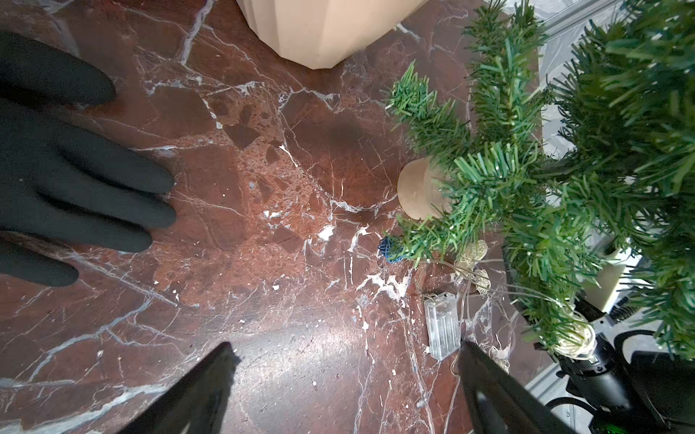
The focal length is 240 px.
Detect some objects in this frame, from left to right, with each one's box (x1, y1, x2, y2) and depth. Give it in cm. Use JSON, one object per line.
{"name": "beige faceted pot", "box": [237, 0, 426, 69], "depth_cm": 20.8}
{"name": "beige faceted pot", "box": [397, 157, 451, 220], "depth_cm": 30.5}

